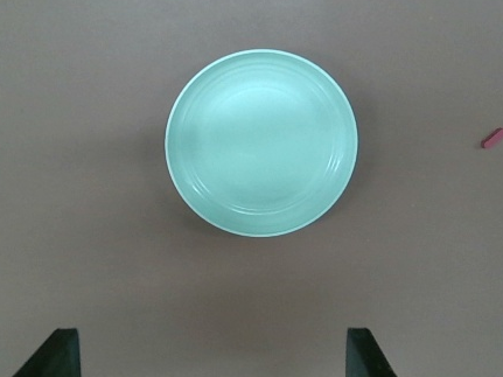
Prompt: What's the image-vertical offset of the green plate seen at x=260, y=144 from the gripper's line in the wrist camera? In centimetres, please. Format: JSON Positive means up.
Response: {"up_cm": 5.8}

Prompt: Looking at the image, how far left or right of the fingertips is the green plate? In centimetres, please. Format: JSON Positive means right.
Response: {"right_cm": 2.9}

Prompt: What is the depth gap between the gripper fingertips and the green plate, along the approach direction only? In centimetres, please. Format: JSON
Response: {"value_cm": 32.8}

